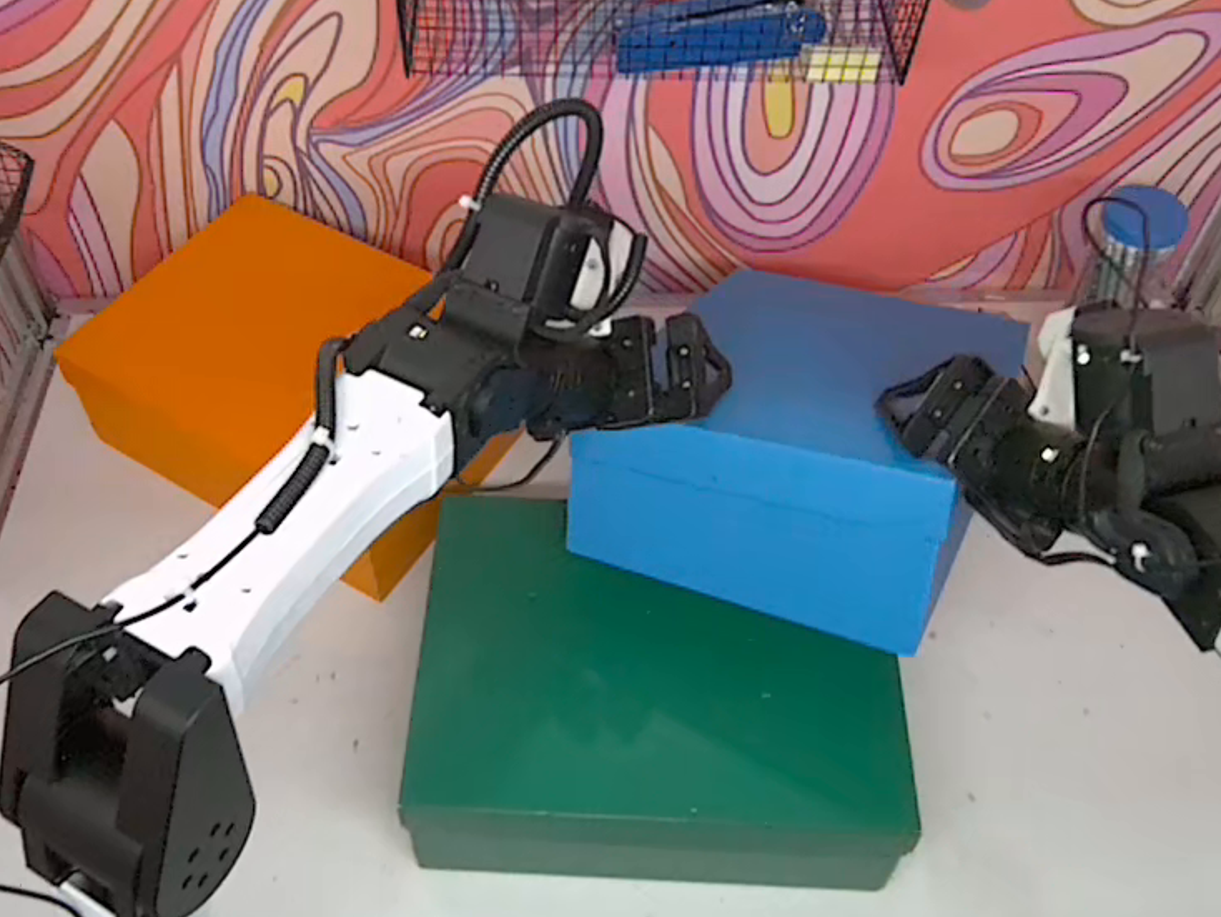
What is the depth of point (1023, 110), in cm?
111.3
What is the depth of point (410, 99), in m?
1.10
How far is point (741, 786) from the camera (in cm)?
80.0
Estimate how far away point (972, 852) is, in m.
0.89
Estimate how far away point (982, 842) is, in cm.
89.1
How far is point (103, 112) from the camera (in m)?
1.09
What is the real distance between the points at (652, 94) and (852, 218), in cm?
24.5
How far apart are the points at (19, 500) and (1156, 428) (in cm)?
92.5
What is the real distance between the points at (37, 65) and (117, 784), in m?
0.78
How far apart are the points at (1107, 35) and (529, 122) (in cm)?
64.4
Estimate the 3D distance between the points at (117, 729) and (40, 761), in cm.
3.5
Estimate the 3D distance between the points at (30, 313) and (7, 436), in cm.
13.2
